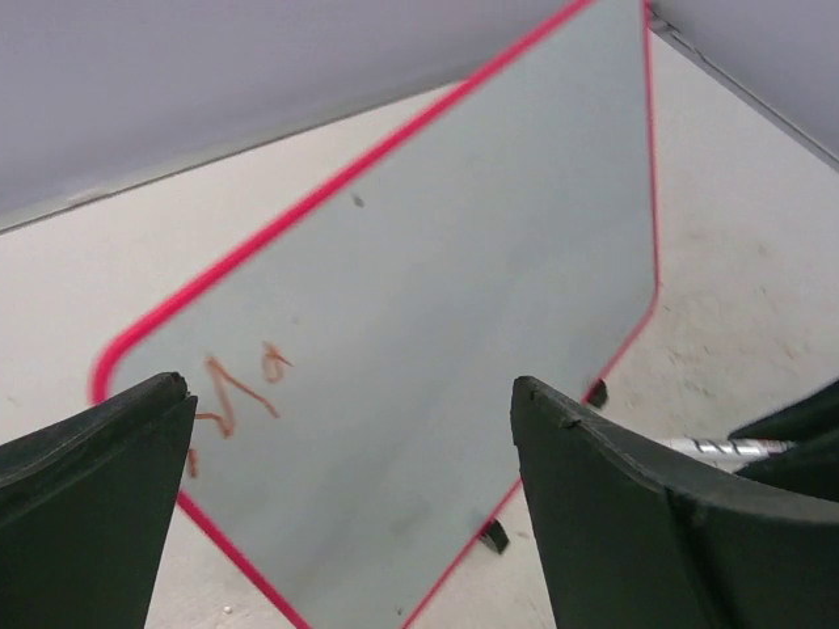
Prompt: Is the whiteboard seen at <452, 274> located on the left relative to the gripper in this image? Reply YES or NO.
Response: NO.

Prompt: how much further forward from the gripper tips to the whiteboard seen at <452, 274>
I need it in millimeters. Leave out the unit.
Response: 142

